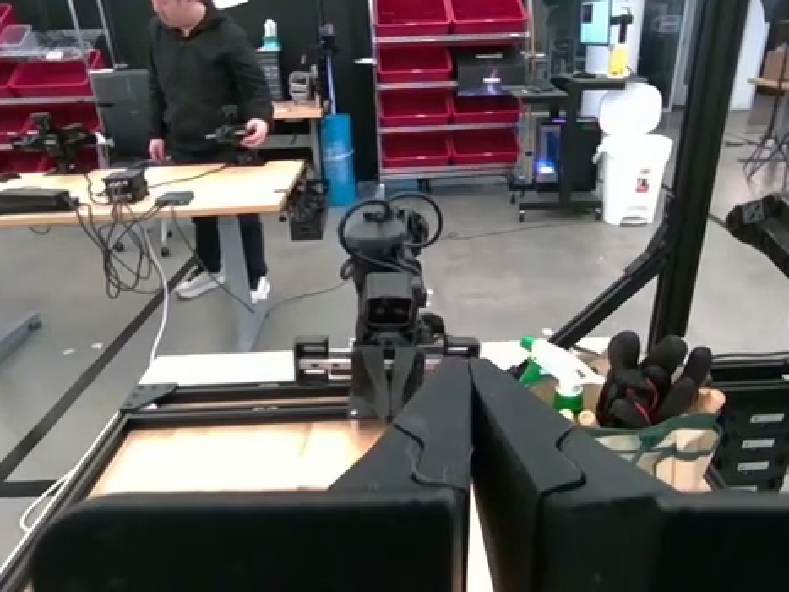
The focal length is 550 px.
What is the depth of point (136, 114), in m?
2.361
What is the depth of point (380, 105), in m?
4.312
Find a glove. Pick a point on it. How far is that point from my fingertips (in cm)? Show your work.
Where the fingertips would meet: at (469, 388), depth ≈ 11.0 cm
Glove: at (644, 398), depth ≈ 51.2 cm
Forward = object depth − fingertip depth = 51.2 − 11.0 = 40.2 cm
Right of the fingertips ≈ 20.2 cm
Down from the fingertips ≈ 8.0 cm
Straight-line distance = √(forward² + right² + down²) = √(40.2² + 20.2² + 8.0²) = 45.7 cm
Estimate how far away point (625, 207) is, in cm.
377.1
